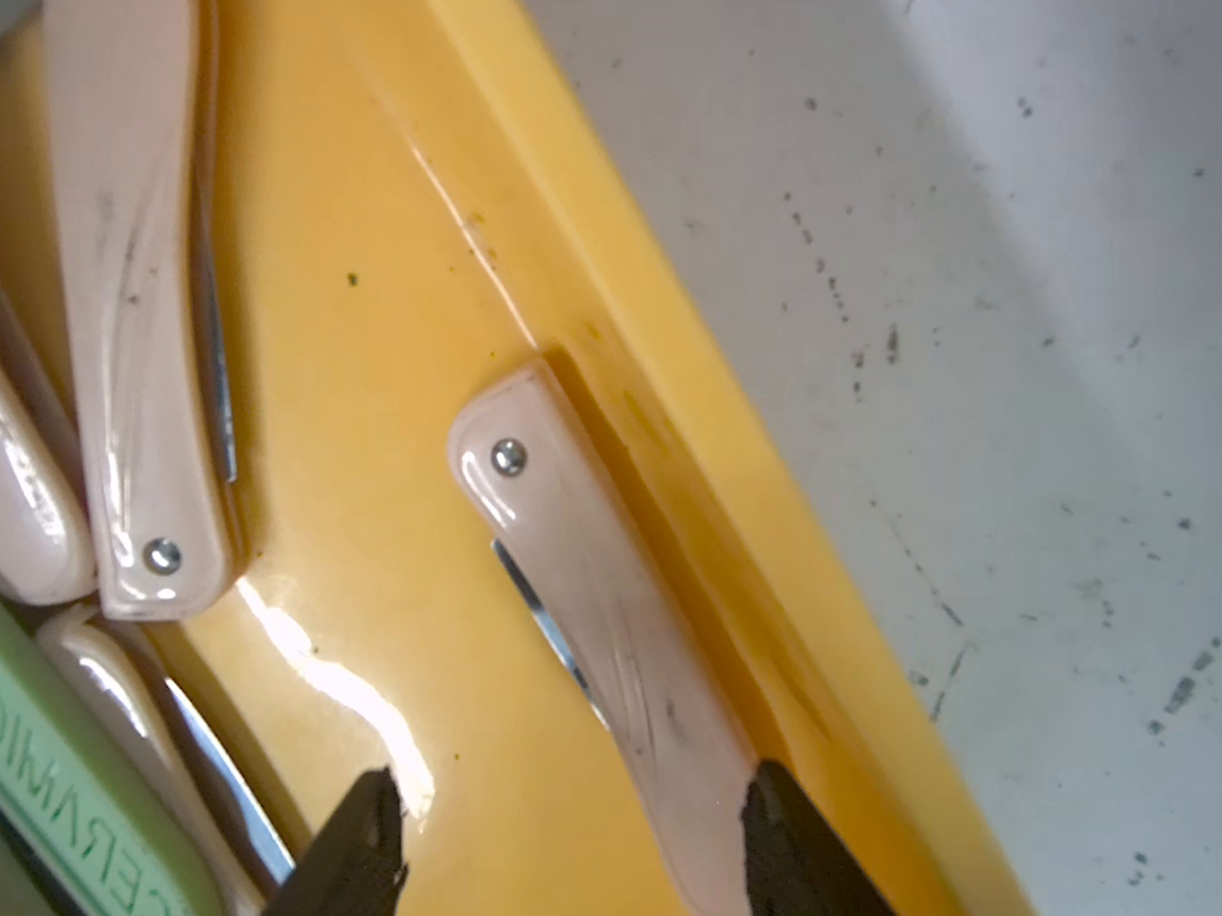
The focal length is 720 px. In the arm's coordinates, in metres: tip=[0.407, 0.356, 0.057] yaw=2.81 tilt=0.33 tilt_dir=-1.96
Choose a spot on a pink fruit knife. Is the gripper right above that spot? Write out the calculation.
Pink fruit knife: at (599, 619)
Spot straight below the gripper: (562, 684)
Gap right in the picture ≈ 0.006 m
Gap up in the picture ≈ 0.016 m
Picture right, in the arm's axes = (cos(yaw), sin(yaw)) = (cos(2.81), sin(2.81)) = (-0.946, 0.326)
Picture up, in the arm's axes = (-sin(yaw), cos(yaw)) = (-0.326, -0.946)
Move = gap right × picture right + gap up × picture up = 0.006 × (-0.946, 0.326) + 0.016 × (-0.326, -0.946) = (-0.011, -0.013) m
Target = tip + move = (0.407, 0.356) + (-0.011, -0.013) = (0.396, 0.343) m
Distance to move = √((-0.011)² + (-0.013)²) = 0.017 m
Lined up (within 0.02 m)? 0.017 < 0.02, so yes
